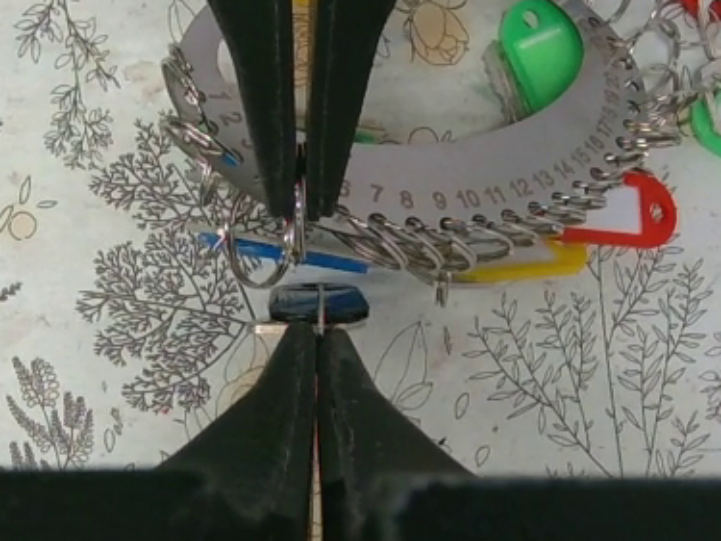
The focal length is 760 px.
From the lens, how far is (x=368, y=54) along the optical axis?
106 mm

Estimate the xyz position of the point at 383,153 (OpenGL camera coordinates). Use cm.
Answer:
(0.5, 2.5, -16.2)

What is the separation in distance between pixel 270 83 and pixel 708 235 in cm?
16.6

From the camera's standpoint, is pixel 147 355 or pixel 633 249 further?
pixel 633 249

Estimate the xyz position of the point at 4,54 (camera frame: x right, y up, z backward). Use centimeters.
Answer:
(-9.4, 5.7, -19.3)

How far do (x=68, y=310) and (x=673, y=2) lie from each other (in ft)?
0.638

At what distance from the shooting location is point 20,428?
19.4cm

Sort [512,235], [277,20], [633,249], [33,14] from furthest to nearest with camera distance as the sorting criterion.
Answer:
1. [633,249]
2. [33,14]
3. [512,235]
4. [277,20]

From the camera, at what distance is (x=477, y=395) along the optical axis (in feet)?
0.704

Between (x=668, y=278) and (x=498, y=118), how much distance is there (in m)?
0.069

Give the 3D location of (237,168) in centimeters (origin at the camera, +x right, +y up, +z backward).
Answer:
(-2.5, 2.1, -15.2)

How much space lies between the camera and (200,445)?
8.8cm

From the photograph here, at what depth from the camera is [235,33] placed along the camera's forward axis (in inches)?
3.97

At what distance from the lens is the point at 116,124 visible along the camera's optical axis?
19.8 centimetres

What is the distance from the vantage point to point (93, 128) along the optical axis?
0.645ft

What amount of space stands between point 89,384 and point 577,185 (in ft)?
0.438

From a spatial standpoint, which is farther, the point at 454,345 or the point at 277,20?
the point at 454,345

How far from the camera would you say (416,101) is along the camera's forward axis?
0.211 meters

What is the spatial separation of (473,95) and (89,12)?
0.108 meters

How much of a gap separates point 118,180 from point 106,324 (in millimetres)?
39

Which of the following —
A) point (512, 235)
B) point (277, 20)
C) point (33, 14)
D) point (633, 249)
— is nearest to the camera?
point (277, 20)

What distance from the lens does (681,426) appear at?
0.225 m
